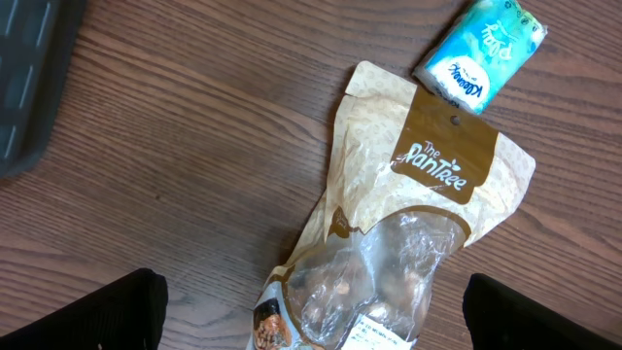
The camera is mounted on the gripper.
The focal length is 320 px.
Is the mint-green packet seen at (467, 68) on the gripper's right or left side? right
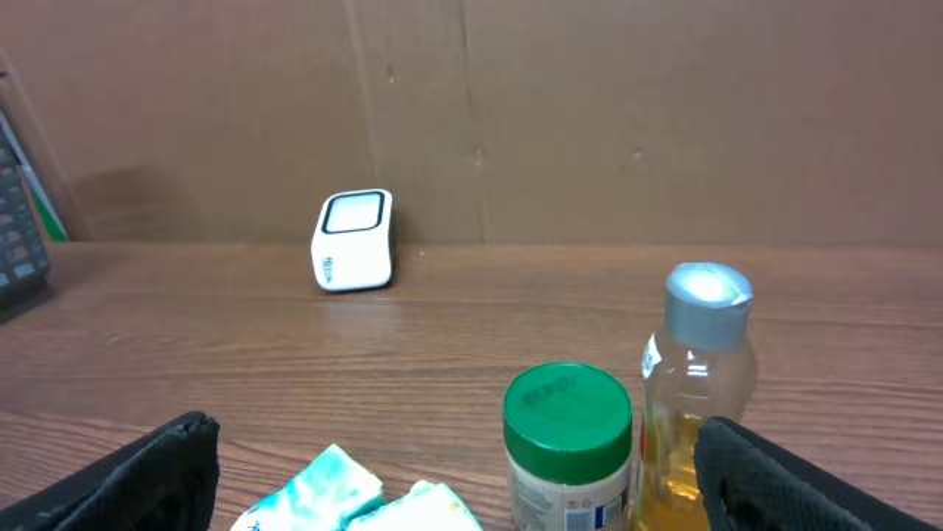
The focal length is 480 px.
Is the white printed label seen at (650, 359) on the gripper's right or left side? right
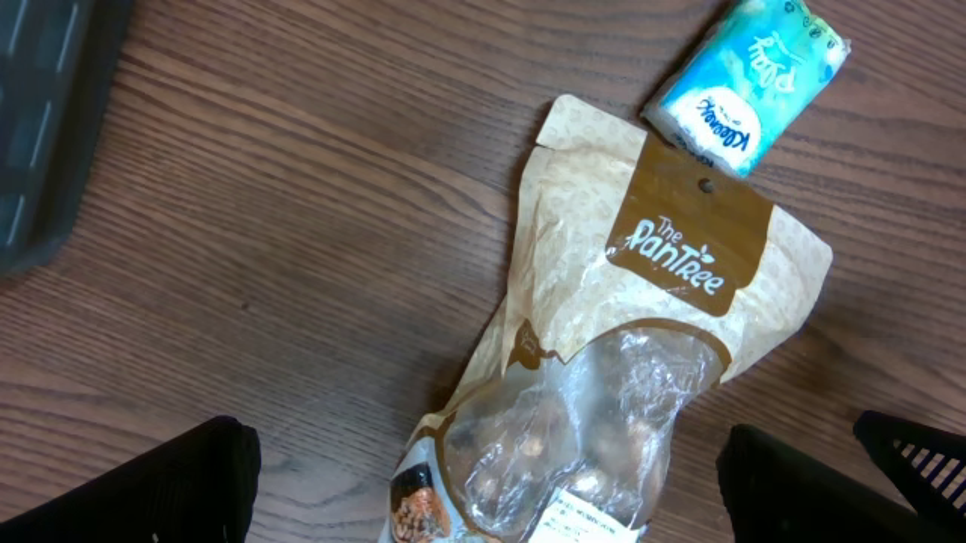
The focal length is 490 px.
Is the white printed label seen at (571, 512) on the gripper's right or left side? right
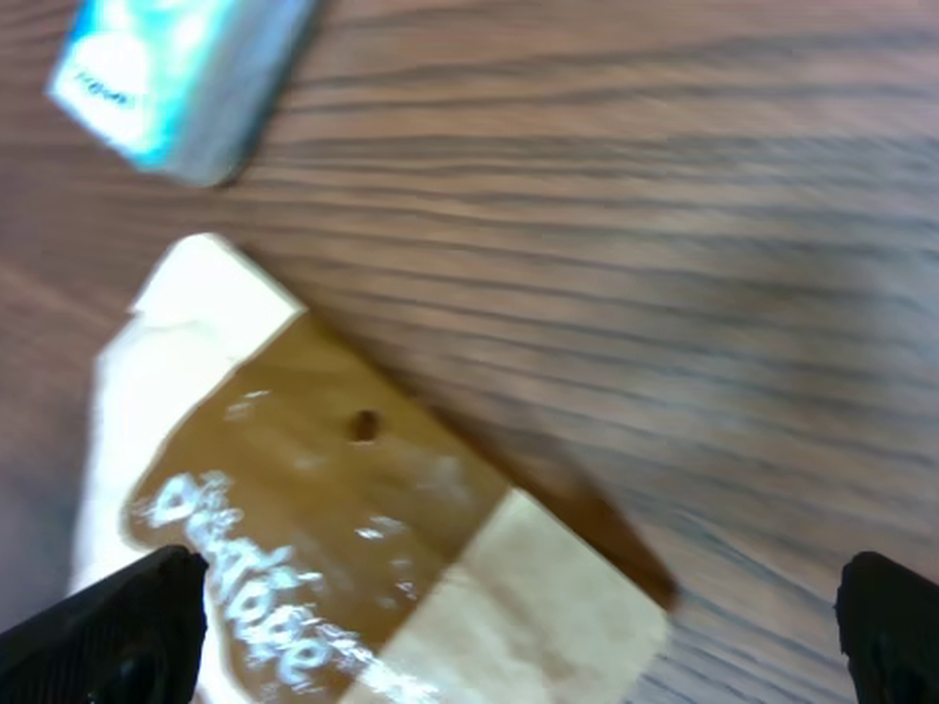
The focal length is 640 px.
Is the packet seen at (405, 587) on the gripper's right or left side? left
